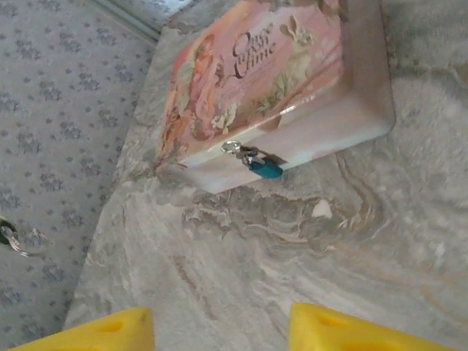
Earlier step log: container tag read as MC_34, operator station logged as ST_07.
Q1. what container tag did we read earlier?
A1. The container tag was MC_34.

Q2. The pink box seen at [282, 69] within 25in of the fingers' ends?
A2. Yes.

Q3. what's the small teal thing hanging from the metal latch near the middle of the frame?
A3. A small padlock

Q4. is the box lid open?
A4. No, the lid is closed.

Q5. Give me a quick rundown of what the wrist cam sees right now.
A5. A decorated pink box with a small padlock on its front latch sits on a grey-brown marbled surface. Patterned floral material is visible on the left, with part of a metallic object at the left edge. Two yellow gripper fingers show at the bottom of the frame.

